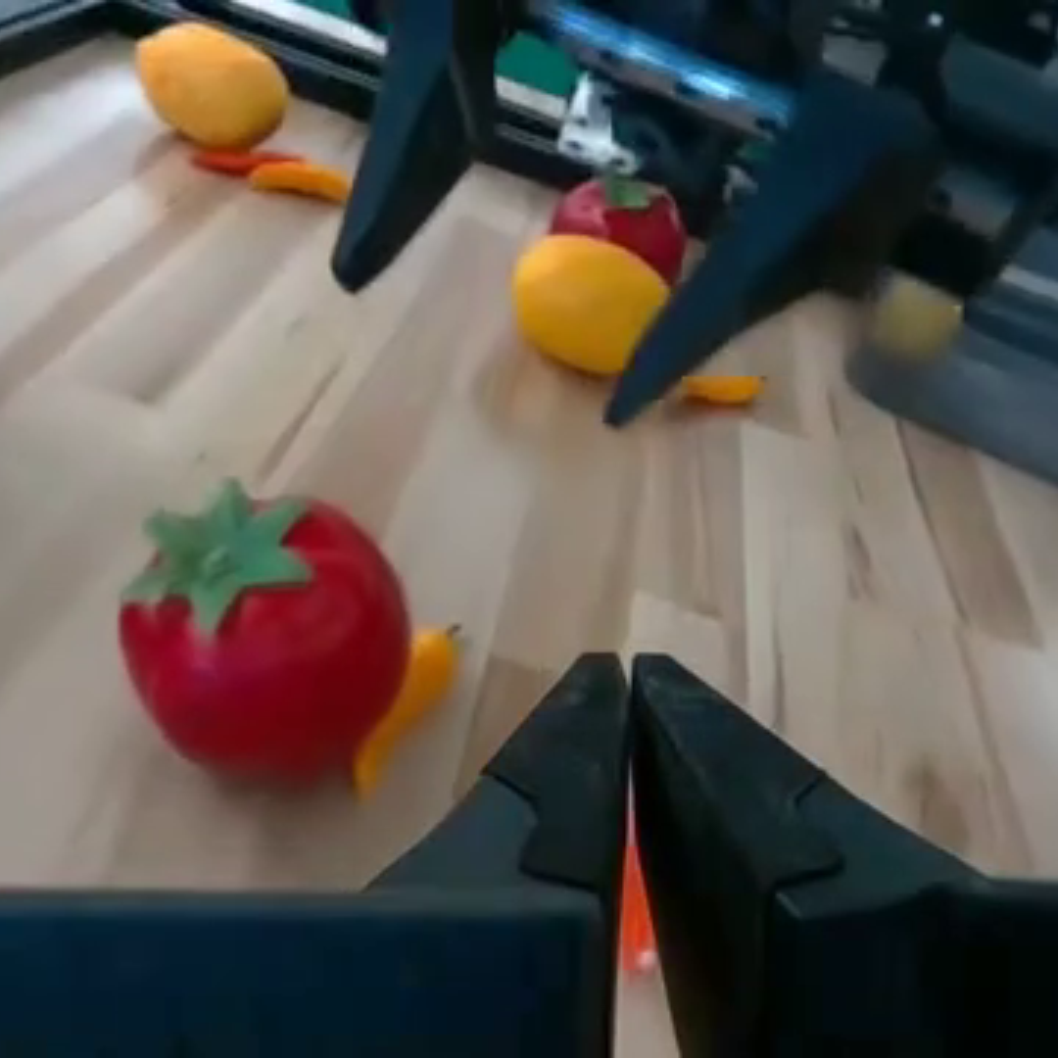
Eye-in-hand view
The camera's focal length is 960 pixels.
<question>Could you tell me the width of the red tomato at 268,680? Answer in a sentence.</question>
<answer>I'd put it at 64 millimeters.</answer>
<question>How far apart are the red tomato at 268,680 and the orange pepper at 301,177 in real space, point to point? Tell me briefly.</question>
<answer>Best guess: 361 millimeters.</answer>
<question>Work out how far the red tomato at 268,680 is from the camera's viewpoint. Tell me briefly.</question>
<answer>Depth: 204 millimeters.</answer>
